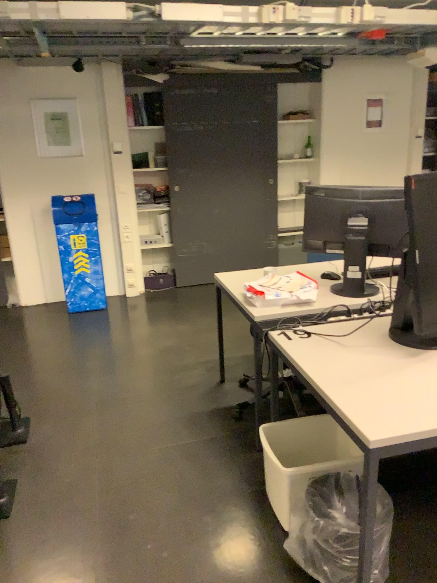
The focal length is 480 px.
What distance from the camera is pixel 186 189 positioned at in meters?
4.93

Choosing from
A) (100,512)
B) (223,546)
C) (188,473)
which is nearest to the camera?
(223,546)

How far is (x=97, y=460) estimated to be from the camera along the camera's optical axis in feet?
7.91

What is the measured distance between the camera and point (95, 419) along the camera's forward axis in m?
2.77

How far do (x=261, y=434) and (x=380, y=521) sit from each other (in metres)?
0.61

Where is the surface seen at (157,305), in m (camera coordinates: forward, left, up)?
(4.69, 0.59, -0.20)

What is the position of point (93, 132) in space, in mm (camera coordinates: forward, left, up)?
(4547, 1171, 1442)

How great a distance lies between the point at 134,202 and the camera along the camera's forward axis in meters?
4.82

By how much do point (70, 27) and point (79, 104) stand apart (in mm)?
1744

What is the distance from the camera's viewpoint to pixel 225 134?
4902 millimetres

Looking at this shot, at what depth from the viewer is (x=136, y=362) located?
3.47 meters

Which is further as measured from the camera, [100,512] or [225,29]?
[225,29]

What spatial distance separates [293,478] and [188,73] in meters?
4.03

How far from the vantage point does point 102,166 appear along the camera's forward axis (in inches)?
183

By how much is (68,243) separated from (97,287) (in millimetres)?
478

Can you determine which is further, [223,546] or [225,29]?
[225,29]

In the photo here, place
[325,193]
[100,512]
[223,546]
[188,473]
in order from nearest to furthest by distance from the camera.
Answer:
1. [223,546]
2. [100,512]
3. [188,473]
4. [325,193]

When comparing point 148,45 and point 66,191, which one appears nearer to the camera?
point 148,45

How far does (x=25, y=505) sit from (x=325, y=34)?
10.4 feet

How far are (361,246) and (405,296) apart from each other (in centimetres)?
63

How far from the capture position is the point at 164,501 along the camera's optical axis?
6.93ft

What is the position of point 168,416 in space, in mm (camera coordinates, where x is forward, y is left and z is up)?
(2764, 281, -754)

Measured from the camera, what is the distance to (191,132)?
481cm
